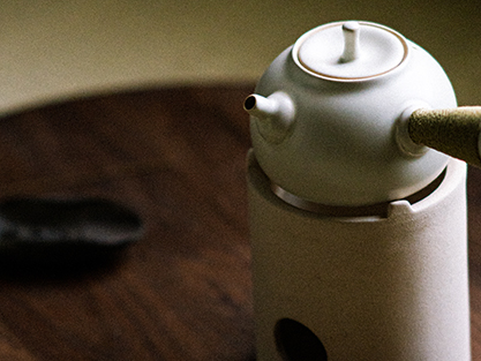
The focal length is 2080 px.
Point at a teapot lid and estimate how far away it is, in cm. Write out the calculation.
Position in the image: (350, 51)
Edges: (293, 52), (407, 49)
Span in pixels = sqrt((407 - 293)^2 + (52 - 49)^2) = 114 px
Real span: about 6.0 cm
Distance from the camera = focal length * real span / span in pixels = 2080 * 6.0 / 114 = 109.5 cm
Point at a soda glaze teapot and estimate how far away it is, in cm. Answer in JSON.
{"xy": [369, 120], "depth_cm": 106.8}
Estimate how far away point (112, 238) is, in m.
1.304
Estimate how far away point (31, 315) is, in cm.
125.7
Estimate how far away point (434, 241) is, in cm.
110.5
